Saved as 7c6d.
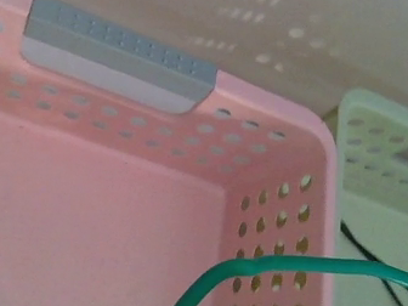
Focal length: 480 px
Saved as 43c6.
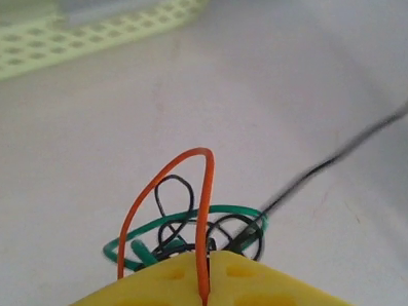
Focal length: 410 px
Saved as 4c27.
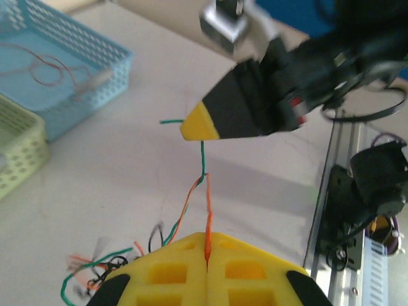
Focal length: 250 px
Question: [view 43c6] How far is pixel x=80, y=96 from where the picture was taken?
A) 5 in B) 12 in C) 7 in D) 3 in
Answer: B

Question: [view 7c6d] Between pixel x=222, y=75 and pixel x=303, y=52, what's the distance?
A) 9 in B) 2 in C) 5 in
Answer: C

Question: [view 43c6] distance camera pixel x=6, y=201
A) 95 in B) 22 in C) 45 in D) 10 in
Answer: D

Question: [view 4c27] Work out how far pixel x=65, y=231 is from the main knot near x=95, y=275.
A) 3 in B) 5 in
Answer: A

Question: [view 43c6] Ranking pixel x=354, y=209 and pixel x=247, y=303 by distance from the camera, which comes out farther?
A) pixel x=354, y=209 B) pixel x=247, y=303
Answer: A

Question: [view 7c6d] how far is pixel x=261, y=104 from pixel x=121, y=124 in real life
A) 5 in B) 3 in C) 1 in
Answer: B

